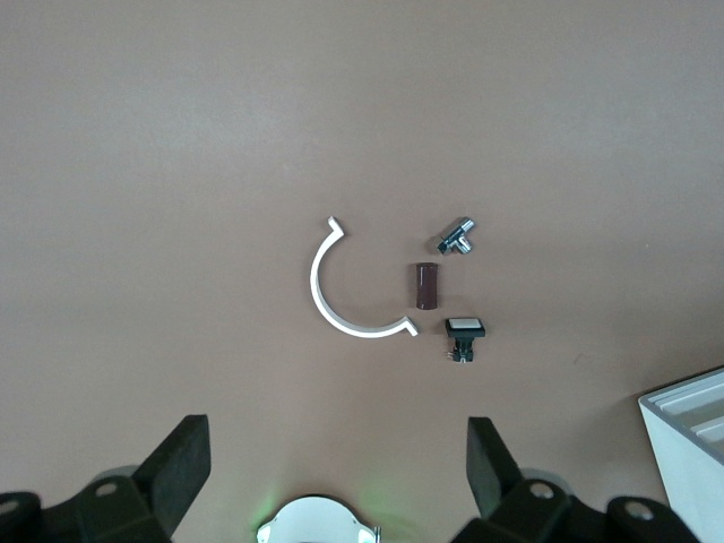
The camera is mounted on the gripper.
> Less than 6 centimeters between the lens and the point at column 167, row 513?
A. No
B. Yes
A
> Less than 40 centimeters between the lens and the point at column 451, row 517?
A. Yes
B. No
B
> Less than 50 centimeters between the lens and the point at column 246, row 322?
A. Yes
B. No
B
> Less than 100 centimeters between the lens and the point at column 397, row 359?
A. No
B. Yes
B
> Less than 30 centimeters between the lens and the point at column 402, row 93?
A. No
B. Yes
A
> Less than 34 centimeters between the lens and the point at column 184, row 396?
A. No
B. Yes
A
